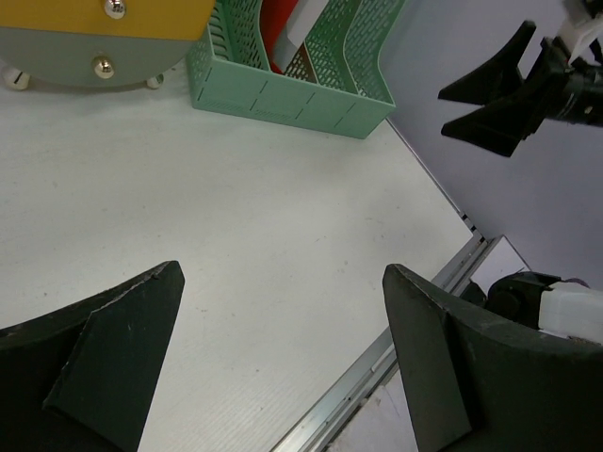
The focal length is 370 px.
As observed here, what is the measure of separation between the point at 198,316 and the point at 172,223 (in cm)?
11.2

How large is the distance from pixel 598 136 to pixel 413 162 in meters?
0.300

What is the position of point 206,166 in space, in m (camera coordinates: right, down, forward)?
(-0.116, -0.084, 0.489)

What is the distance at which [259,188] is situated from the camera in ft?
1.692

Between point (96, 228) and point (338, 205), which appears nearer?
point (96, 228)

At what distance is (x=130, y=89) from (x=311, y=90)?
250 millimetres

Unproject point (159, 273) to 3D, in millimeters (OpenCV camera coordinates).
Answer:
(-47, 15, 129)

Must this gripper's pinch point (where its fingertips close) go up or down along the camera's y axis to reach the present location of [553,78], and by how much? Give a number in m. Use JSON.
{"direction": "up", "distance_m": 0.158}

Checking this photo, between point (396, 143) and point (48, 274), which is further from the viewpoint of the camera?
point (396, 143)

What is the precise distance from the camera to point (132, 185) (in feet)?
1.392

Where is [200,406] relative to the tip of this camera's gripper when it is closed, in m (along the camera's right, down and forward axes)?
(-0.086, 0.155, 0.207)

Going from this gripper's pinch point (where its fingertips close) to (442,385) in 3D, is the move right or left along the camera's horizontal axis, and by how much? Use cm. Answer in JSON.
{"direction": "right", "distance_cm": 4.2}

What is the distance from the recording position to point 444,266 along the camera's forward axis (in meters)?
0.642

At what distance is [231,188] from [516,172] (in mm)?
564

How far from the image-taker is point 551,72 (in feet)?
1.117

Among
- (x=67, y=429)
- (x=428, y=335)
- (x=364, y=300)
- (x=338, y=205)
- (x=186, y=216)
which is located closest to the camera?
(x=67, y=429)

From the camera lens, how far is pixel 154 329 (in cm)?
12.4

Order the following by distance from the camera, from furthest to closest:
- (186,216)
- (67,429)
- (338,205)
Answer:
(338,205) → (186,216) → (67,429)

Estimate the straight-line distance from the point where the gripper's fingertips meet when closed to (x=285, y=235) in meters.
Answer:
0.352

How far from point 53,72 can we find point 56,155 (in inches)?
3.49

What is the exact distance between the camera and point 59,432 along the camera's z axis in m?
0.076

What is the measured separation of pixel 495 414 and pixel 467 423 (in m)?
0.012

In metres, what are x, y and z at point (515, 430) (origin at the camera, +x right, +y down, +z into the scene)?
(0.039, 0.035, 0.064)

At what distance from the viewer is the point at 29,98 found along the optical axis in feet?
1.345

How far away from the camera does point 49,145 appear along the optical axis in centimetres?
39.7

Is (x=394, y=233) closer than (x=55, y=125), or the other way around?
(x=55, y=125)

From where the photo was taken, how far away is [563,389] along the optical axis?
51 millimetres
